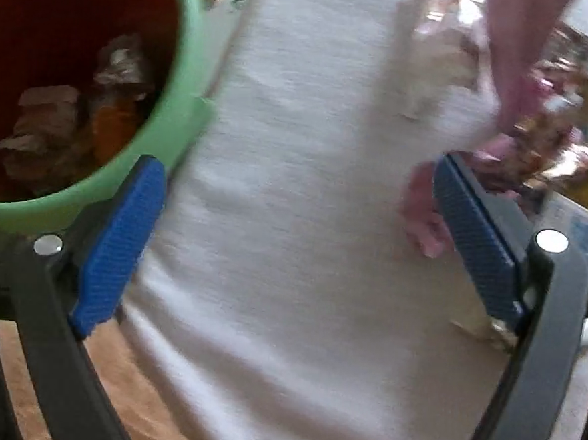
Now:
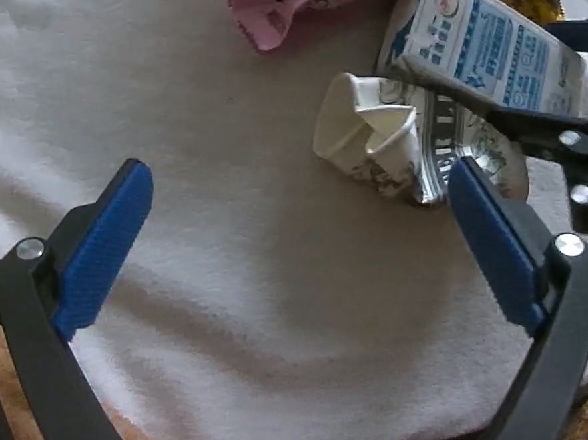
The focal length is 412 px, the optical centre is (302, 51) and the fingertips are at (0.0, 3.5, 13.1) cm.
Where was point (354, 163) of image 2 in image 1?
[475, 327]
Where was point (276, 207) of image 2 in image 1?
[418, 361]
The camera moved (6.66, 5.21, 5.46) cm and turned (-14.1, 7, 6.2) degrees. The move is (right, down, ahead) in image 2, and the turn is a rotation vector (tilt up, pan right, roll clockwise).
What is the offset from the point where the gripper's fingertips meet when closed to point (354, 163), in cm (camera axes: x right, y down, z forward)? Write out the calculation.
In image 1: (475, 327)
Lens distortion: too large to triangulate
Depth by eye ≈ 16.8 cm
Right of the camera ≈ 2.2 cm
Down from the camera ≈ 4.7 cm
From the fingertips = (right, down, depth) - fingertips = (2.2, 4.7, 16.8) - (0.0, 3.5, 13.1) = (2.2, 1.2, 3.7) cm
Would closing now pinch that exact spot? no
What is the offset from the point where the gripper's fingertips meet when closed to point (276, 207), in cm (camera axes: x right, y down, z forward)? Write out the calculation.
In image 1: (418, 361)
Lens distortion: too large to triangulate
Depth by eye ≈ 16.7 cm
Right of the camera ≈ -1.1 cm
Down from the camera ≈ 6.7 cm
From the fingertips = (right, down, depth) - fingertips = (-1.1, 6.7, 16.7) - (0.0, 3.5, 13.1) = (-1.1, 3.2, 3.6) cm
Would closing now pinch that exact spot? no
